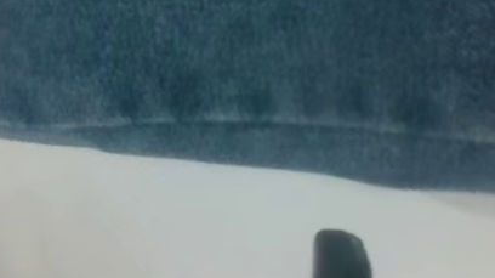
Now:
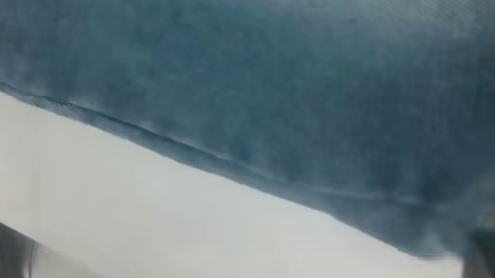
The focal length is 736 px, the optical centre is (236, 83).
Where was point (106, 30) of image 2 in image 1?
out of view
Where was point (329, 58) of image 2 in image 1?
out of view
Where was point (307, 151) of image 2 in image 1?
[30, 84]
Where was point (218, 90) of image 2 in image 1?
out of view
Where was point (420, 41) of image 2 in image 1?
out of view
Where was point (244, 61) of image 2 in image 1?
out of view
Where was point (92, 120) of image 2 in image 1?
out of view
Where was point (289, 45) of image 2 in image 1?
out of view
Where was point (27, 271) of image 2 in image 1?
out of view
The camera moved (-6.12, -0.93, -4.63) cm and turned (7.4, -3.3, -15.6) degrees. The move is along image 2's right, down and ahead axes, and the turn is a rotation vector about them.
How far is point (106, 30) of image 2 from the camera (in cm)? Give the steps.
Same point in image 1: out of view, so can't triangulate
Depth by eye ~ 27.2 cm
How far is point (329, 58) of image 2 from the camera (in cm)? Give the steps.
Same point in image 1: out of view, so can't triangulate
Depth by eye ~ 20.9 cm
